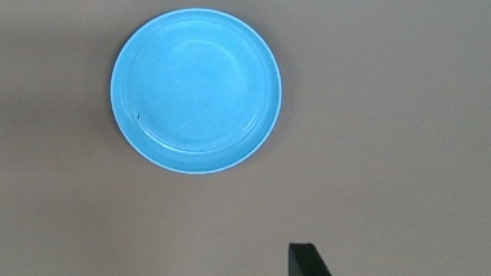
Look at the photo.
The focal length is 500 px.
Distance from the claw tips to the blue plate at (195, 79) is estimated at 43.5 cm.
